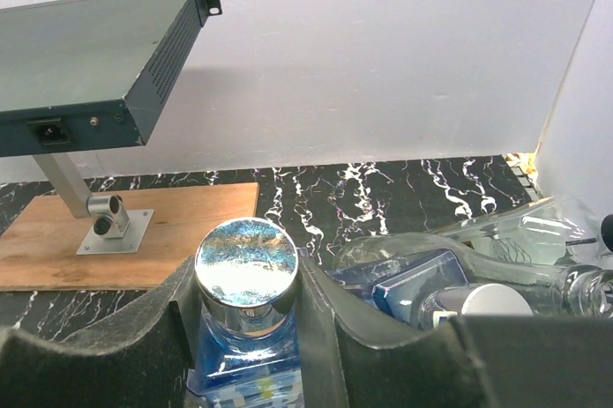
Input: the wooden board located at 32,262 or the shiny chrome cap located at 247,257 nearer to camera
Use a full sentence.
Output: Between the shiny chrome cap located at 247,257 and the wooden board located at 32,262, the nearer to the camera turns out to be the shiny chrome cap.
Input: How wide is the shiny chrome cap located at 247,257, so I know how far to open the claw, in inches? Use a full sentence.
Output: The shiny chrome cap located at 247,257 is approximately 1.2 in in width.
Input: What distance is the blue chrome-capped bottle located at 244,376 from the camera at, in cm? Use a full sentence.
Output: The blue chrome-capped bottle located at 244,376 appears at a camera distance of 14.2 cm.
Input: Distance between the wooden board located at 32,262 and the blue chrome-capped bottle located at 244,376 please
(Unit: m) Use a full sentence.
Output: The direct distance between the wooden board located at 32,262 and the blue chrome-capped bottle located at 244,376 works out to 0.565 m.
